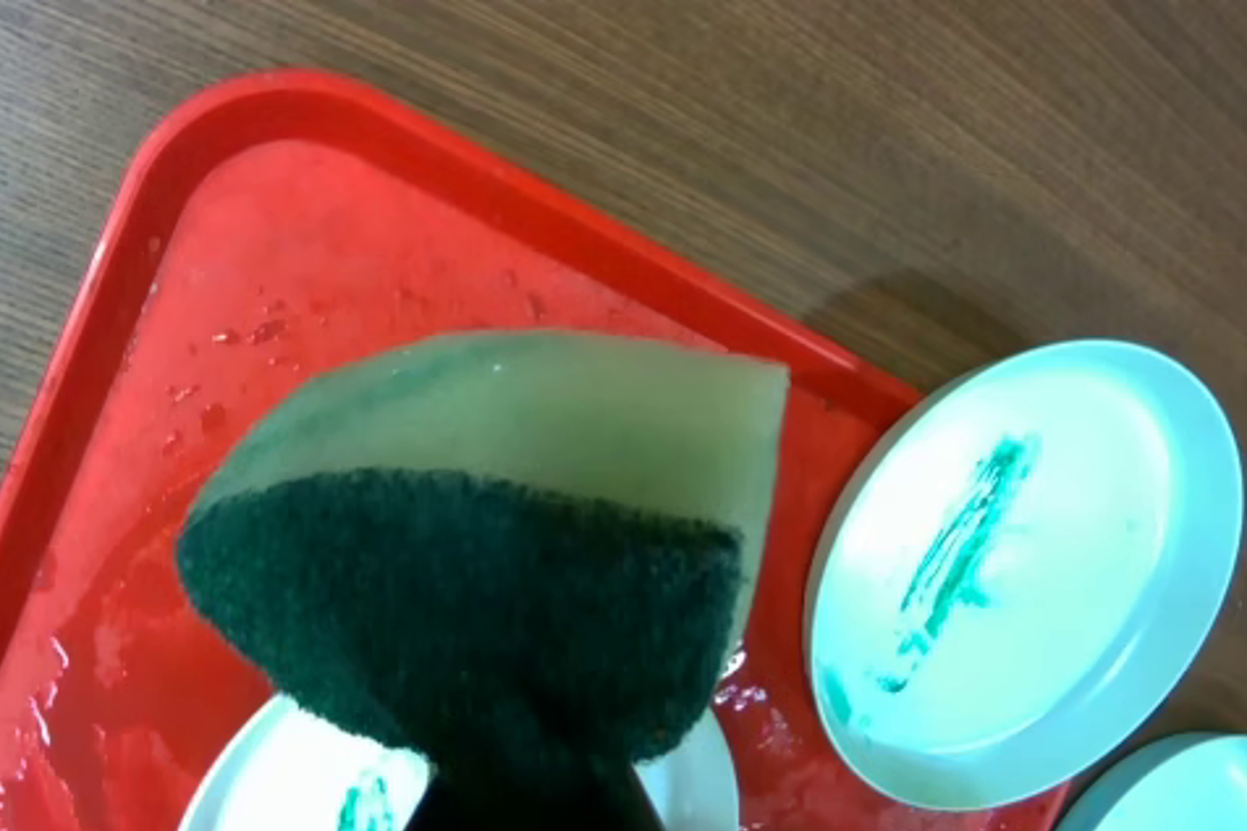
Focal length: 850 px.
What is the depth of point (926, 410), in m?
0.28
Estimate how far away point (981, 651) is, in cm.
33.2
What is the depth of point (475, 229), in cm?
24.9
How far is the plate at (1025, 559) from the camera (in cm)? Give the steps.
Actual span ~ 18.5 cm
Opposite edges: (847, 761), (1196, 380)
Span in the image = sqrt((1196 - 847)**2 + (761 - 380)**2) = 517 px
Distance from the camera = focal length * actual span / span in the image = 850 * 18.5 / 517 = 30.4 cm
